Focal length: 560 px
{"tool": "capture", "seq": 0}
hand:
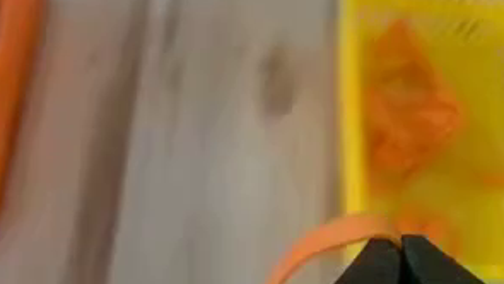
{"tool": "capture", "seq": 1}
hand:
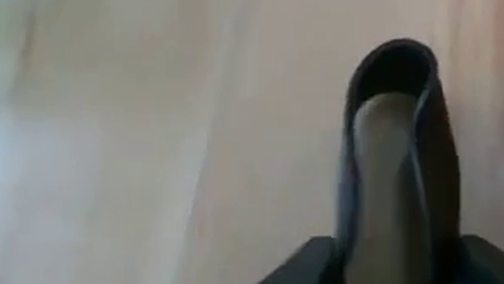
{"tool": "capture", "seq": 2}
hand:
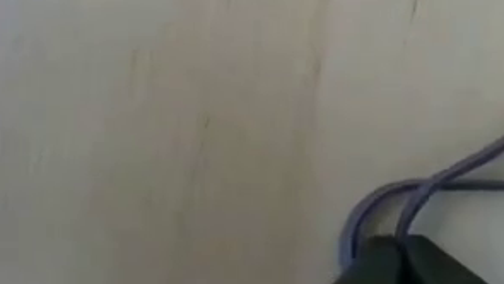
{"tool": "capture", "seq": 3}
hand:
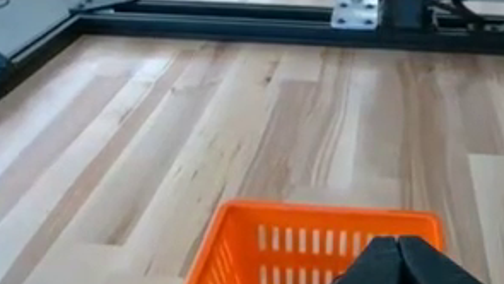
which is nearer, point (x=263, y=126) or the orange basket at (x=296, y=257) The closer one is the orange basket at (x=296, y=257).
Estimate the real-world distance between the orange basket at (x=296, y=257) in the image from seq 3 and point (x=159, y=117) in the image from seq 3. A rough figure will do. It comes to 0.24m.
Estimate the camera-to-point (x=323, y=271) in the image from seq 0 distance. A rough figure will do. 0.24m or so.
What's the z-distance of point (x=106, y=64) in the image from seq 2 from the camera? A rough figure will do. 0.08m from the camera.
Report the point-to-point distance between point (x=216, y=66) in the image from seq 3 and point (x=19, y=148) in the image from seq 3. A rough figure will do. Roughly 0.20m.
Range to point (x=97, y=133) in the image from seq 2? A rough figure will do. Depth: 0.09m.
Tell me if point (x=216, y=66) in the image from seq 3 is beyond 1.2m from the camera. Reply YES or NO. NO.
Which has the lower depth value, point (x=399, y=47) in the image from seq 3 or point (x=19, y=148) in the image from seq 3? It looks like point (x=19, y=148) in the image from seq 3 is nearer.
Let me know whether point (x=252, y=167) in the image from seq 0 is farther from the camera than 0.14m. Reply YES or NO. YES.
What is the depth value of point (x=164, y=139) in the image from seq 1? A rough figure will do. It's roughly 0.13m from the lens.
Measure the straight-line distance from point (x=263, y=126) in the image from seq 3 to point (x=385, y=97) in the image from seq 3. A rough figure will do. 0.12m
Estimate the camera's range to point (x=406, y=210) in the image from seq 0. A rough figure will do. Depth: 0.25m.
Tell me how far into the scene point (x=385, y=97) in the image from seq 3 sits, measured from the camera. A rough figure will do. The camera is 0.50m from point (x=385, y=97) in the image from seq 3.
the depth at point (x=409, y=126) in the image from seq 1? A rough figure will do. 0.10m, roughly.
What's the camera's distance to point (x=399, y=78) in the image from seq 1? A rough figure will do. Around 0.11m.
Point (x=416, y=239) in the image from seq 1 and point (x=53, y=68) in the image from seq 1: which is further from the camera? It's point (x=53, y=68) in the image from seq 1.
